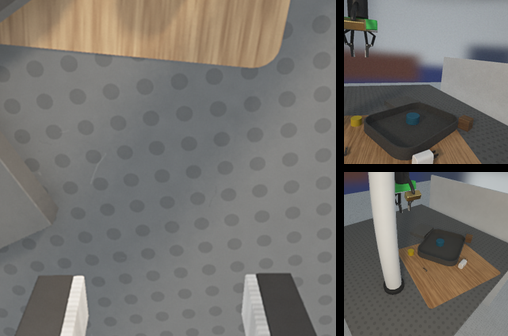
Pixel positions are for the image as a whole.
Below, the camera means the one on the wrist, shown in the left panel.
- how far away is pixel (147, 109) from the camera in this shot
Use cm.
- 34.2 cm, roughly.
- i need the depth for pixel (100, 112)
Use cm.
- The camera is 34.4 cm from pixel (100, 112).
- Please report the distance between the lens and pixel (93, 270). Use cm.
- It's roughly 41.2 cm from the lens.
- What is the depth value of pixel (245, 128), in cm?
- I'd estimate 34.7 cm.
